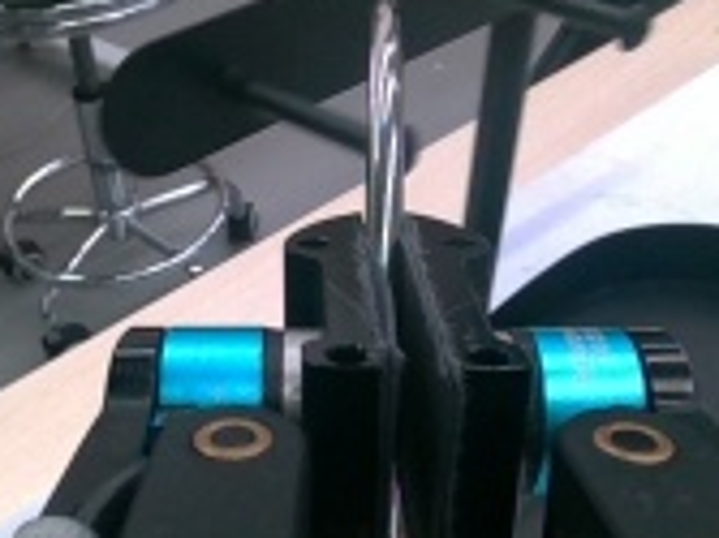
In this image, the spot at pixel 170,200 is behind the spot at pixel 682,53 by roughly 93 cm.
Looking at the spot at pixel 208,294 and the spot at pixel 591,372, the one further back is the spot at pixel 208,294.
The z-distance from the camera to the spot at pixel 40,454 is 34 cm.
